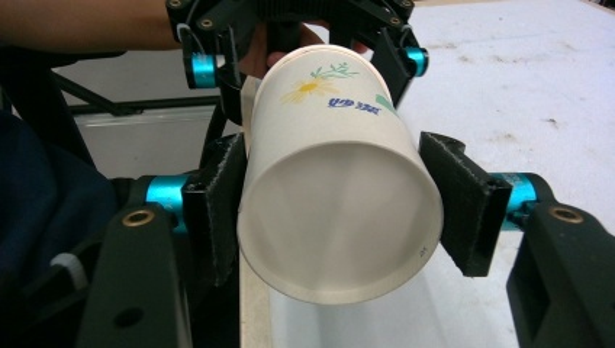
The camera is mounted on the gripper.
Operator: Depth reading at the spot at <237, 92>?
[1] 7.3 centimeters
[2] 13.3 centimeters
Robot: 2
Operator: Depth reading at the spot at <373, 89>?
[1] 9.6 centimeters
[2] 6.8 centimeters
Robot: 1
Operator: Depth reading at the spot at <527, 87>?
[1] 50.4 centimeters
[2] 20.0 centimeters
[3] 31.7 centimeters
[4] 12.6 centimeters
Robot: 3
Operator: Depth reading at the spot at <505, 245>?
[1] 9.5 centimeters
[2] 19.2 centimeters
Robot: 2
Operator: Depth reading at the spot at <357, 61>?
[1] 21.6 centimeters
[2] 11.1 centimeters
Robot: 2
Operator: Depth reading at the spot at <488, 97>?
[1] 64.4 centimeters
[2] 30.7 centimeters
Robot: 2
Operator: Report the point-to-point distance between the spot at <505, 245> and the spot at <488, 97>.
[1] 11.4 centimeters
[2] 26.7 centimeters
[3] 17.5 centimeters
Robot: 3
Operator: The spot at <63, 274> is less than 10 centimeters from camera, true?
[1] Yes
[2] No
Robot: 1
